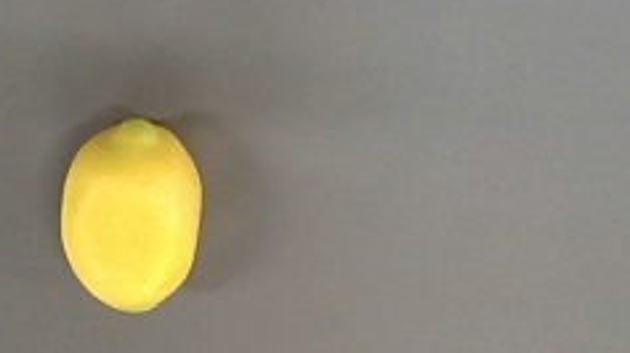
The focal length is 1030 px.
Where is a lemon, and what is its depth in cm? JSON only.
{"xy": [131, 187], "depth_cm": 44.3}
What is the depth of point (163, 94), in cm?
48.1
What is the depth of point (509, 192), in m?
0.486
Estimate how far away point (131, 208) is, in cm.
44.3
